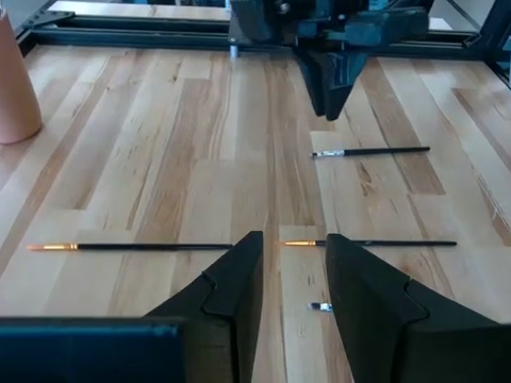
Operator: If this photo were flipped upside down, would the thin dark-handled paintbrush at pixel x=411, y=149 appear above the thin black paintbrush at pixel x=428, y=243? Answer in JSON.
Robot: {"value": "no"}
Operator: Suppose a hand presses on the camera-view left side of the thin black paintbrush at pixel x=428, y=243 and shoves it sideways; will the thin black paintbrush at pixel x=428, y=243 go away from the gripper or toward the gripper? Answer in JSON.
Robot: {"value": "away from the gripper"}
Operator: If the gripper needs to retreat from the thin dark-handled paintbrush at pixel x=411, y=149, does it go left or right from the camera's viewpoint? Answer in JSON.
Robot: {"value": "left"}
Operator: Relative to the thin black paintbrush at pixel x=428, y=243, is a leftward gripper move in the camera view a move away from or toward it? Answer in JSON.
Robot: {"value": "away from"}
